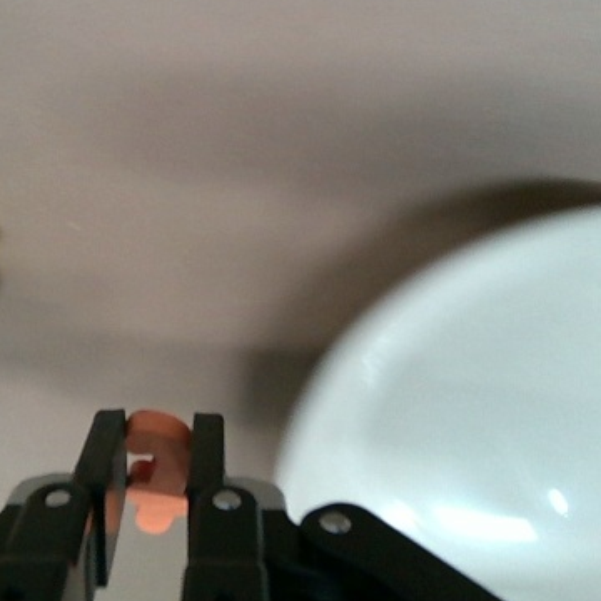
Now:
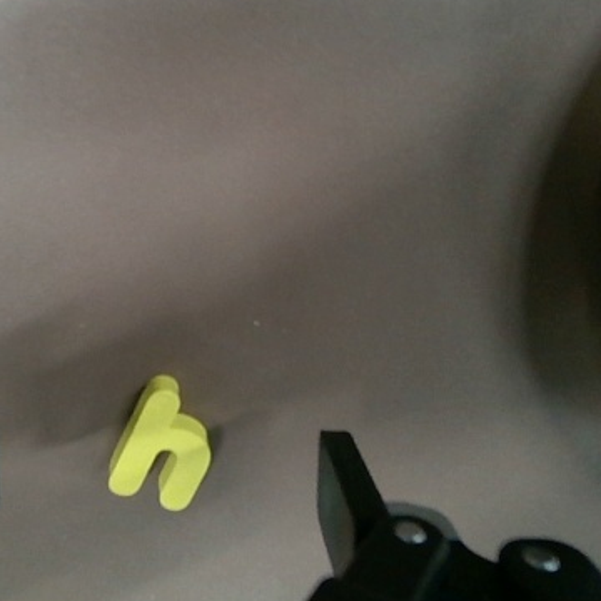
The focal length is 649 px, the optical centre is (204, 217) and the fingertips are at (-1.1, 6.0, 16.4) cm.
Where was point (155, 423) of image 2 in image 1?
out of view
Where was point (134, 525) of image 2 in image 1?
out of view
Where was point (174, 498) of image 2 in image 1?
out of view
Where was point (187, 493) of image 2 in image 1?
out of view
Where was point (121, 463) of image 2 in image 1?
out of view
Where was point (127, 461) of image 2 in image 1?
out of view
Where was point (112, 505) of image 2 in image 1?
out of view
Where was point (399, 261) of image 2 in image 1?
[203, 250]
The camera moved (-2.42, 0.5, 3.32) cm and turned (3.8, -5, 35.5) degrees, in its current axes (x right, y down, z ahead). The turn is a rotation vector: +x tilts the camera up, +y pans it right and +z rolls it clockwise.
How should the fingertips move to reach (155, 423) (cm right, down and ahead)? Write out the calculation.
Same point in image 1: out of view, so can't triangulate
Depth by eye ≈ 16.3 cm
Right of the camera = (x - centre x) * depth / focal length = (155 - 204) * 16.3 / 649 = -1.2 cm
Down from the camera = (y - centre y) * depth / focal length = (423 - 217) * 16.3 / 649 = 5.2 cm
Offset = (right, down, depth) - fingertips = (-1.2, 5.2, 16.3) - (-1.1, 6.0, 16.4) = (-0.1, -0.8, -0.1) cm
Is that point where the fingertips would close? yes
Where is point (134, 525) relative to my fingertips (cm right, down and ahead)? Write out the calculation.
Same point in image 1: out of view, so can't triangulate
Depth by eye ≈ 18.0 cm
Right of the camera = (x - centre x) * depth / focal length = (134 - 204) * 18.0 / 649 = -1.9 cm
Down from the camera = (y - centre y) * depth / focal length = (525 - 217) * 18.0 / 649 = 8.5 cm
Offset = (right, down, depth) - fingertips = (-1.9, 8.5, 18.0) - (-1.1, 6.0, 16.4) = (-0.8, 2.5, 1.6) cm
Is that point where the fingertips would close? no
